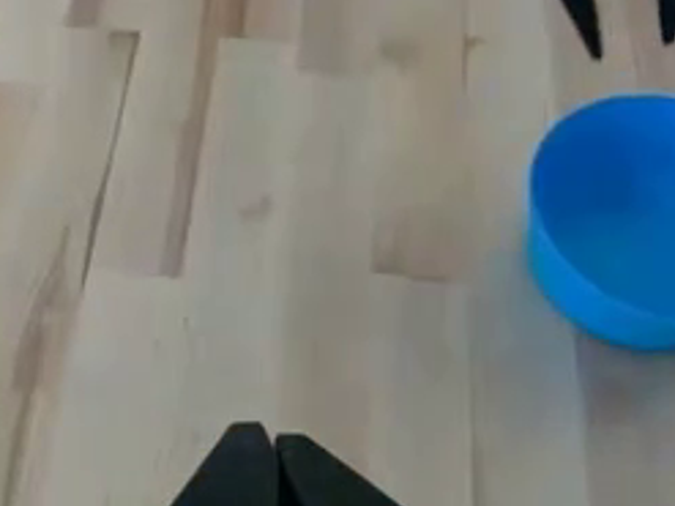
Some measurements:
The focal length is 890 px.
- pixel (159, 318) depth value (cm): 39.0
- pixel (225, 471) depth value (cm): 8.9
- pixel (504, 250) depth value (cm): 43.1
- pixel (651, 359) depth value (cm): 40.7
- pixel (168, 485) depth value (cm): 35.0
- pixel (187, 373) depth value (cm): 37.7
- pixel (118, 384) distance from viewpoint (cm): 37.1
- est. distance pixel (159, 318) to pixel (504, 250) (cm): 16.4
